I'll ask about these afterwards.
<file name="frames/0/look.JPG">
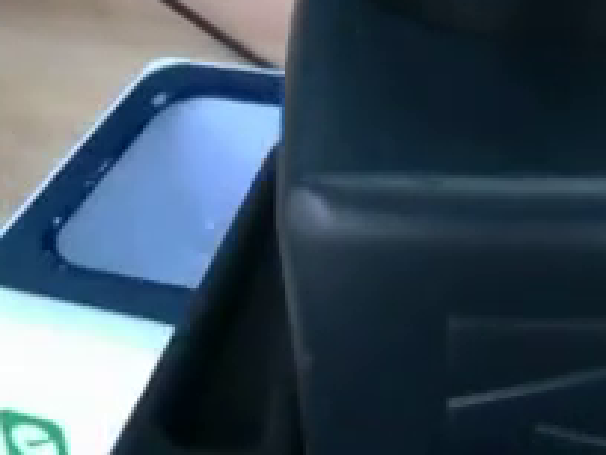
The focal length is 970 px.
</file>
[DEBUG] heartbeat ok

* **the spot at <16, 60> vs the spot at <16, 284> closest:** The spot at <16, 284>.
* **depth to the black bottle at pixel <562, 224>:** 5.6 centimeters.
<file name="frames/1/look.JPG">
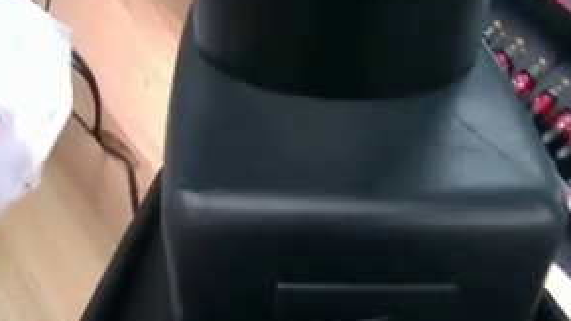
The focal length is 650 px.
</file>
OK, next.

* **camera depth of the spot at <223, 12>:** 6.6 centimeters.
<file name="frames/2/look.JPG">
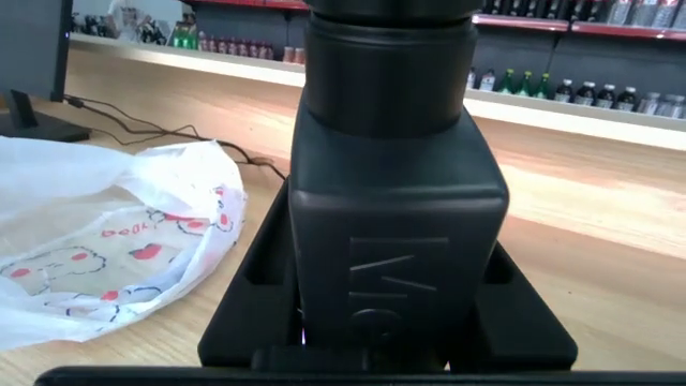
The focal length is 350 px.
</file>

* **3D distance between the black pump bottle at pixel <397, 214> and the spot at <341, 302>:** 2.4 centimeters.
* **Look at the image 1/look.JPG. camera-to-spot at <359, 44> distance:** 6.3 centimeters.
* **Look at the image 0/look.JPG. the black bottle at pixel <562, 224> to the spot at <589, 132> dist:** 0.7 centimeters.
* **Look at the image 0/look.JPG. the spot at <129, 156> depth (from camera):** 27.1 centimeters.
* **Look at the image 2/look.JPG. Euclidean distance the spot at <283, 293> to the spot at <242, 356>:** 1.6 centimeters.
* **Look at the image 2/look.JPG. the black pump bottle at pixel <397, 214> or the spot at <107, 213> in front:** The black pump bottle at pixel <397, 214>.
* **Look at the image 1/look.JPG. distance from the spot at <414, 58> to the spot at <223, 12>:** 2.0 centimeters.
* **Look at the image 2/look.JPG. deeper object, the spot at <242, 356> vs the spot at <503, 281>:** The spot at <503, 281>.
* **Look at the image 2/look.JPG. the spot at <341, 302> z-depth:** 6.9 centimeters.
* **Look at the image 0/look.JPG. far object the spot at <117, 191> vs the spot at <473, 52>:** The spot at <117, 191>.
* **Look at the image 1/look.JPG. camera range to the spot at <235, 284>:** 5.8 centimeters.
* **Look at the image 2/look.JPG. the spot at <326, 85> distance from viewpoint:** 6.4 centimeters.
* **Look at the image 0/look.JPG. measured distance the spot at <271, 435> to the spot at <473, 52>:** 3.7 centimeters.
